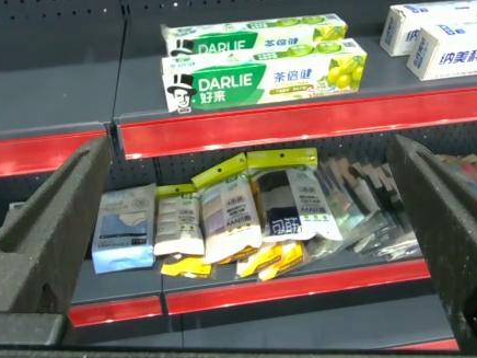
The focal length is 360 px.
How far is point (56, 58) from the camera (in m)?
0.50
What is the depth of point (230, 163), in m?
0.82
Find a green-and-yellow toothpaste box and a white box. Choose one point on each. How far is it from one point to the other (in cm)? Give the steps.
Green-and-yellow toothpaste box: at (212, 82), depth ≈ 38.6 cm
White box: at (465, 49), depth ≈ 40.0 cm
Offset in the image plane ≈ 29.0 cm
Depth offset = 40.0 - 38.6 = 1.4 cm
Total distance = √(offset in the image plane² + depth offset²) = √(29.0² + 1.4²) = 29.0 cm
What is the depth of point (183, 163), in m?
0.83
